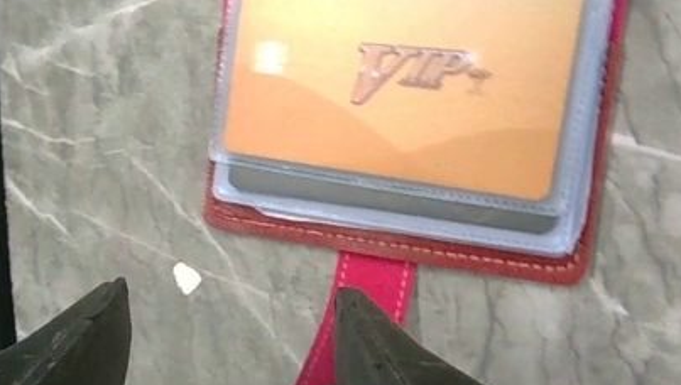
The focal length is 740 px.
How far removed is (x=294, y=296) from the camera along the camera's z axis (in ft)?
0.692

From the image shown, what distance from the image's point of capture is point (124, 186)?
0.228m

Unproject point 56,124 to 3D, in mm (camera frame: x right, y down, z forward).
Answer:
(-95, -23, 236)

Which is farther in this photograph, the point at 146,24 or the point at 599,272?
the point at 146,24

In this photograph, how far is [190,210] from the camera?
0.725 ft

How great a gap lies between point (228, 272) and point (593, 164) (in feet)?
0.343

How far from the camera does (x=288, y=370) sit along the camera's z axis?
0.214 meters

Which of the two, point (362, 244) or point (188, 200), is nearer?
point (362, 244)

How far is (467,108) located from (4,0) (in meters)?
0.162

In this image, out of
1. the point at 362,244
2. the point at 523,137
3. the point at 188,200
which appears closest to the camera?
the point at 523,137

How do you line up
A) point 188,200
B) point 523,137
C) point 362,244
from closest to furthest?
1. point 523,137
2. point 362,244
3. point 188,200

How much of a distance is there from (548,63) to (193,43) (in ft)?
0.332

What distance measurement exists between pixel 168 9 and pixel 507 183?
0.112 meters

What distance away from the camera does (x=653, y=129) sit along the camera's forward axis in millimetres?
178

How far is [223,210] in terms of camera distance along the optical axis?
8.37 inches

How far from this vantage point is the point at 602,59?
0.585 feet

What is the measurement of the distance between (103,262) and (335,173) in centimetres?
8.8

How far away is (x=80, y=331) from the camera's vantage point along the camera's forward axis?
0.109 meters

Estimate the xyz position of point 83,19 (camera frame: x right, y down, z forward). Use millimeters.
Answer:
(-83, -56, 229)

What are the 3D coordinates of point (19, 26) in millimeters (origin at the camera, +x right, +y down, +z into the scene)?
(-109, -56, 238)

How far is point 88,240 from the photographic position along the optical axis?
235 millimetres

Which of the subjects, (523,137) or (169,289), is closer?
(523,137)

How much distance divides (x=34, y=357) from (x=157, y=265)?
129 mm
